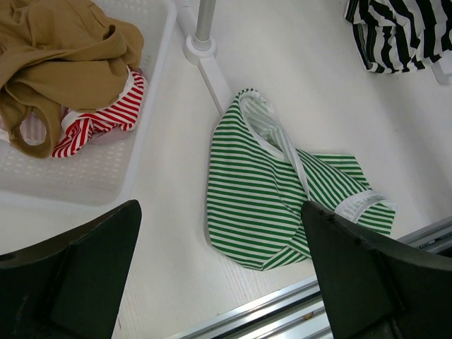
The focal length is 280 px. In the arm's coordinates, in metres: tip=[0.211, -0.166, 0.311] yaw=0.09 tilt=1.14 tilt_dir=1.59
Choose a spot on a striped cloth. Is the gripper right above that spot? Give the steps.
Striped cloth: pixel (259, 187)
Going straight down, the gripper lands at: (195, 234)
Gap right in the image ≈ 0.093 m
Gap up in the image ≈ 0.070 m
Image right, in the arm's axes = (cos(yaw), sin(yaw)) = (cos(0.09), sin(0.09)) = (0.996, 0.090)
Image up, in the arm's axes = (-sin(yaw), cos(yaw)) = (-0.090, 0.996)
Move = gap right × image right + gap up × image up = 0.093 × (0.996, 0.090) + 0.070 × (-0.090, 0.996) = (0.086, 0.078) m
Target = tip + move = (0.211, -0.166) + (0.086, 0.078) = (0.297, -0.088) m
Length of the move = √(0.086² + 0.078²) = 0.116 m
Lined up (within 0.02 m)? 0.116 ≥ 0.02, so no
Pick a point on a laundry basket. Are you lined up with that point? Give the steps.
Laundry basket: pixel (93, 179)
Going straight down, the gripper lands at: (195, 234)
Gap right in the image ≈ -0.163 m
Gap up in the image ≈ 0.081 m
Image right, in the arm's axes = (cos(yaw), sin(yaw)) = (cos(0.09), sin(0.09)) = (0.996, 0.090)
Image up, in the arm's axes = (-sin(yaw), cos(yaw)) = (-0.090, 0.996)
Move = gap right × image right + gap up × image up = -0.163 × (0.996, 0.090) + 0.081 × (-0.090, 0.996) = (-0.170, 0.066) m
Target = tip + move = (0.211, -0.166) + (-0.170, 0.066) = (0.041, -0.100) m
Length of the move = √((-0.170)² + 0.066²) = 0.182 m
Lined up (within 0.02 m)? 0.182 ≥ 0.02, so no
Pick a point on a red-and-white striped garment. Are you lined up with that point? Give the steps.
Red-and-white striped garment: pixel (121, 114)
Going straight down, the gripper lands at: (195, 234)
Gap right in the image ≈ -0.113 m
Gap up in the image ≈ 0.157 m
Image right, in the arm's axes = (cos(yaw), sin(yaw)) = (cos(0.09), sin(0.09)) = (0.996, 0.090)
Image up, in the arm's axes = (-sin(yaw), cos(yaw)) = (-0.090, 0.996)
Move = gap right × image right + gap up × image up = -0.113 × (0.996, 0.090) + 0.157 × (-0.090, 0.996) = (-0.127, 0.146) m
Target = tip + move = (0.211, -0.166) + (-0.127, 0.146) = (0.084, -0.020) m
Length of the move = √((-0.127)² + 0.146²) = 0.194 m
Lined up (within 0.02 m)? 0.194 ≥ 0.02, so no
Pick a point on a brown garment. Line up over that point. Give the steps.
Brown garment: pixel (66, 53)
Going straight down, the gripper lands at: (195, 234)
Gap right in the image ≈ -0.173 m
Gap up in the image ≈ 0.207 m
Image right, in the arm's axes = (cos(yaw), sin(yaw)) = (cos(0.09), sin(0.09)) = (0.996, 0.090)
Image up, in the arm's axes = (-sin(yaw), cos(yaw)) = (-0.090, 0.996)
Move = gap right × image right + gap up × image up = -0.173 × (0.996, 0.090) + 0.207 × (-0.090, 0.996) = (-0.191, 0.191) m
Target = tip + move = (0.211, -0.166) + (-0.191, 0.191) = (0.020, 0.025) m
Length of the move = √((-0.191)² + 0.191²) = 0.270 m
Lined up before the move (within 0.02 m)? 0.270 ≥ 0.02, so no
